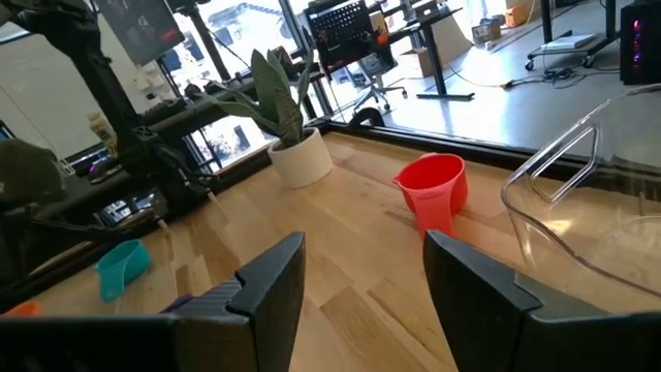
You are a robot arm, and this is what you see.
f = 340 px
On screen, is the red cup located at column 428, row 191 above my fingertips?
yes

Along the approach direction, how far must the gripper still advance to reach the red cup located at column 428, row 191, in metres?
about 0.223 metres

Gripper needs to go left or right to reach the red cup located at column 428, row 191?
right

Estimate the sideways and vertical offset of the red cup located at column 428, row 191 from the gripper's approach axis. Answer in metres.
right 0.082 metres / down 0.070 metres

